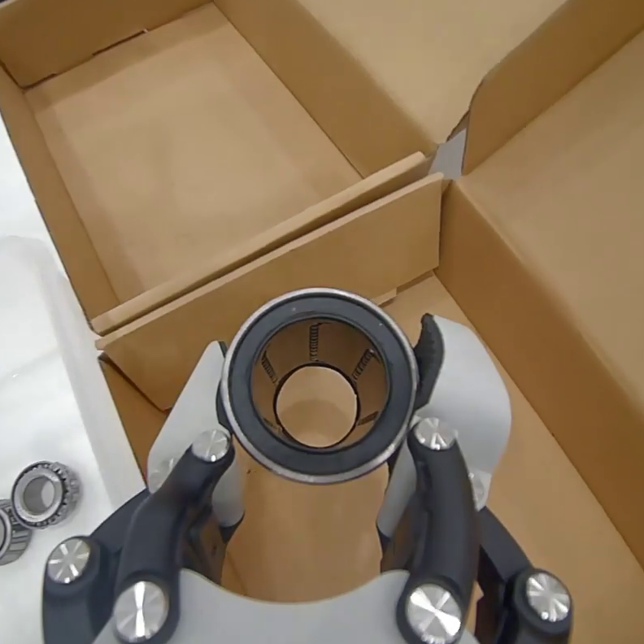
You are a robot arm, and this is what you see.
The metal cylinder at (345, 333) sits 10.6 cm from the camera.
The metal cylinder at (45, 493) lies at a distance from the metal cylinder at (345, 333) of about 23.1 cm.
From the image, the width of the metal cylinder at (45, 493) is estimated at 4.0 cm.
